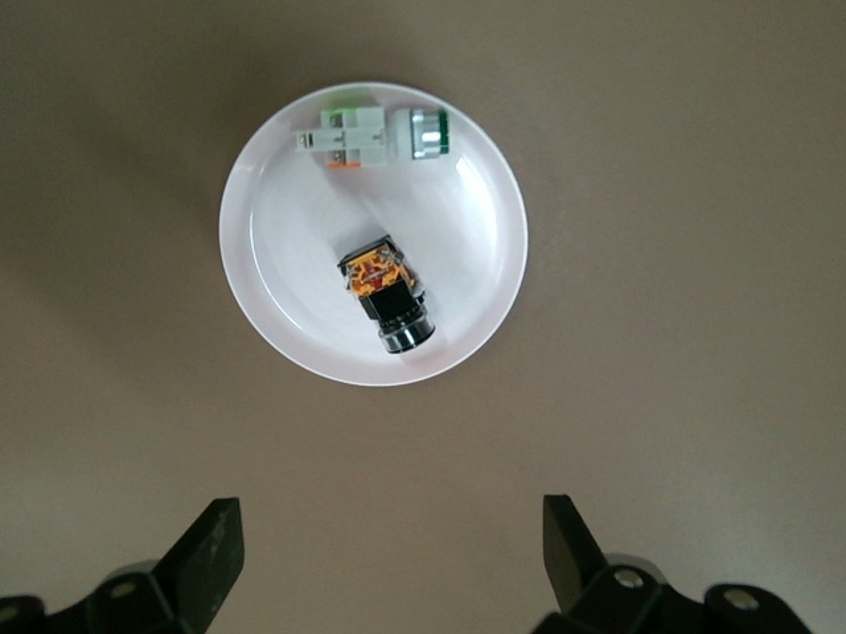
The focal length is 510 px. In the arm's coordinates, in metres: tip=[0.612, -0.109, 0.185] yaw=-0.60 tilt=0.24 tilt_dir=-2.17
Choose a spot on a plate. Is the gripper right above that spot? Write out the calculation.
Plate: at (295, 214)
Going straight down, the gripper lands at: (405, 326)
Error right in the image ≈ -0.067 m
Error up in the image ≈ 0.064 m
Image right, in the arm's axes = (cos(yaw), sin(yaw)) = (cos(-0.60), sin(-0.60)) = (0.825, -0.565)
Image up, in the arm's axes = (-sin(yaw), cos(yaw)) = (0.565, 0.825)
Move = error right * image right + error up * image up = -0.067 * (0.825, -0.565) + 0.064 * (0.565, 0.825) = (-0.019, 0.091) m
Target = tip + move = (0.612, -0.109) + (-0.019, 0.091) = (0.593, -0.018) m
Distance to move = sqrt((-0.019)^2 + 0.091^2) = 0.093 m
Lined up (within 0.02 m)? 0.093 >= 0.02, so no
